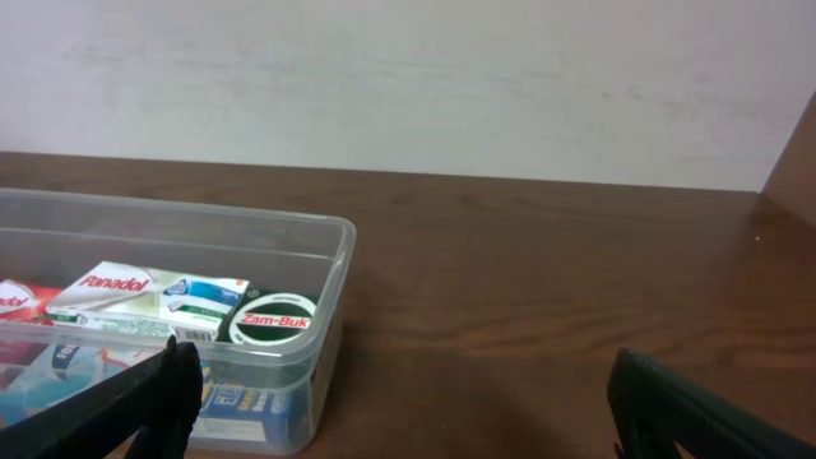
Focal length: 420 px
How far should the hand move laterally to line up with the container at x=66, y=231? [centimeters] Left by 26.5 cm
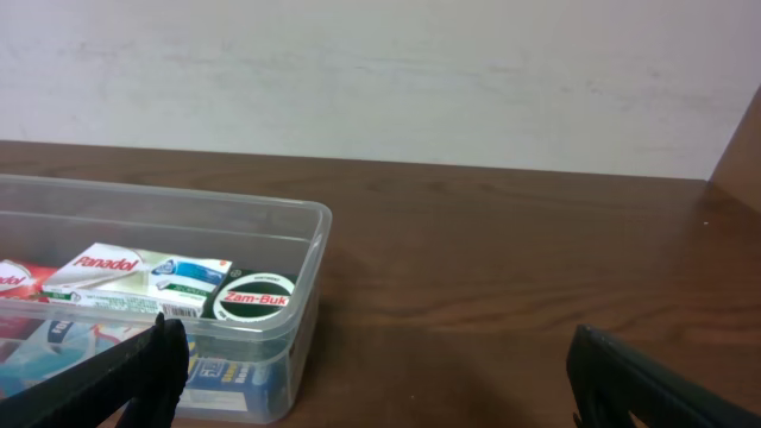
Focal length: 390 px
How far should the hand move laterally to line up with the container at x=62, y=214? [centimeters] Left by 26.5 cm
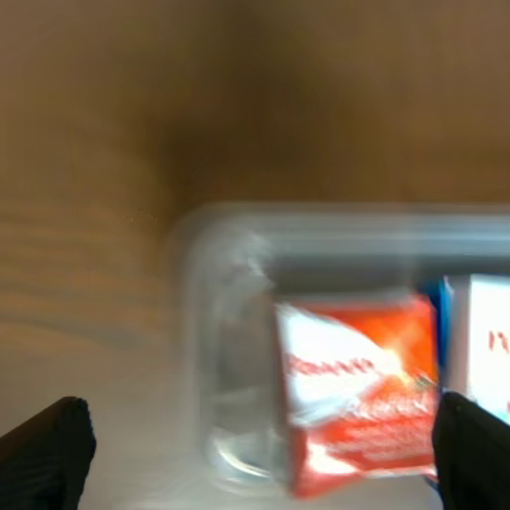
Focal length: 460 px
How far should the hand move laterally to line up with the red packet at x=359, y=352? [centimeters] Right by 4.8 cm
